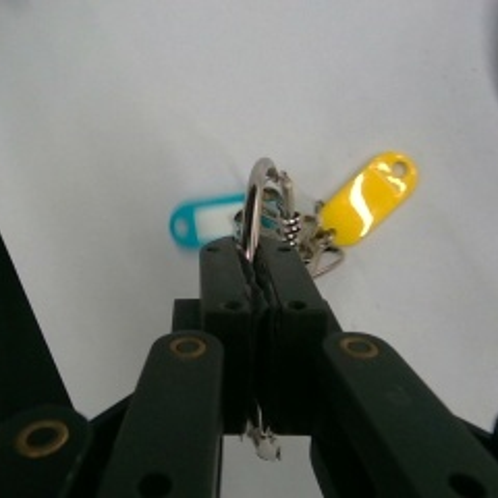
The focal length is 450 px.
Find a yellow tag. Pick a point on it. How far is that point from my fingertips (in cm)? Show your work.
Where the fingertips would meet: at (242, 283), depth: about 11.2 cm
Yellow tag: at (376, 191), depth: about 19.2 cm
Forward = object depth - fingertip depth = 19.2 - 11.2 = 8.0 cm
Right of the fingertips: about 6.4 cm
Down from the fingertips: about -3.3 cm
Straight-line distance = sqrt(forward^2 + right^2 + down^2) = sqrt(8.0^2 + 6.4^2 + (-3.3)^2) = 10.8 cm
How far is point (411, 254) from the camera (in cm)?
19.2
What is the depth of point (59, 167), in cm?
23.2
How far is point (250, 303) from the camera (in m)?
0.086
